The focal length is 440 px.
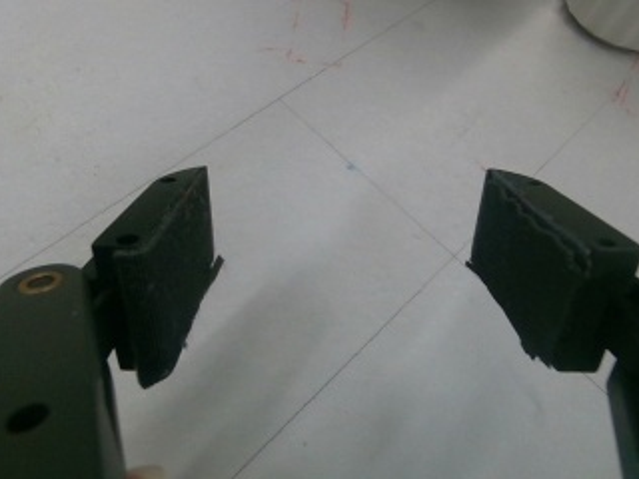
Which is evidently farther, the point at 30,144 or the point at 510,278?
the point at 30,144

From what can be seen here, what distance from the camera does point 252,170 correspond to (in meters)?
0.161

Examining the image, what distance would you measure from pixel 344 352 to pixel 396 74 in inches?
4.79

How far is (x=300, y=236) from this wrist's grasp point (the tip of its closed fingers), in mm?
44

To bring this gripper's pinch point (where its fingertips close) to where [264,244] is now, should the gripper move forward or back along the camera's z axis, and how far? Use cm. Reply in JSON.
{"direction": "forward", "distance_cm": 4.0}

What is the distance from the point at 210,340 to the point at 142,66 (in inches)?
4.70

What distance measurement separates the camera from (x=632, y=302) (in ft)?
0.245

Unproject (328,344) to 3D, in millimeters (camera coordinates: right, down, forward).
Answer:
(3, 33, 135)

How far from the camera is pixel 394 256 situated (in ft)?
0.493

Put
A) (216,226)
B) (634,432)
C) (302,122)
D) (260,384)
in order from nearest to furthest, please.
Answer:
(634,432) < (260,384) < (216,226) < (302,122)

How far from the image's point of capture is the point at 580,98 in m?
0.190

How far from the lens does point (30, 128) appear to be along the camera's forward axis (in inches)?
6.30

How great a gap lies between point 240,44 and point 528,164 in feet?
0.428

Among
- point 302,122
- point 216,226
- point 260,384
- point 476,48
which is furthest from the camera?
point 476,48

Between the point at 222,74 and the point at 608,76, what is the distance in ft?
0.567

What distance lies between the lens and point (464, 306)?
14.4 centimetres

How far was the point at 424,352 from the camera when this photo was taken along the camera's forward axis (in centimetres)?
13.6

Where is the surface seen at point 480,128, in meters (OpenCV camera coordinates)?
(0.066, -0.046, 0.178)

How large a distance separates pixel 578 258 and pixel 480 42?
16.0cm

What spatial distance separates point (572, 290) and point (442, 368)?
0.216 ft

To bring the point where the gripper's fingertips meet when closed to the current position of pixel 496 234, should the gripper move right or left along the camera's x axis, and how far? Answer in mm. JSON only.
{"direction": "right", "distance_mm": 37}

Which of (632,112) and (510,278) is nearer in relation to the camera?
(510,278)

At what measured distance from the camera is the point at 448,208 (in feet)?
0.526

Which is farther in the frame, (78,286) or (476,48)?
(476,48)

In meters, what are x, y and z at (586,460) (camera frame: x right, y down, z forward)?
(0.078, 0.065, 0.126)

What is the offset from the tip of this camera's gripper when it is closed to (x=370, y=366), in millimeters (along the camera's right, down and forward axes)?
(12, 43, 25)

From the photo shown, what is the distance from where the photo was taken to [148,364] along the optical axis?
83 millimetres
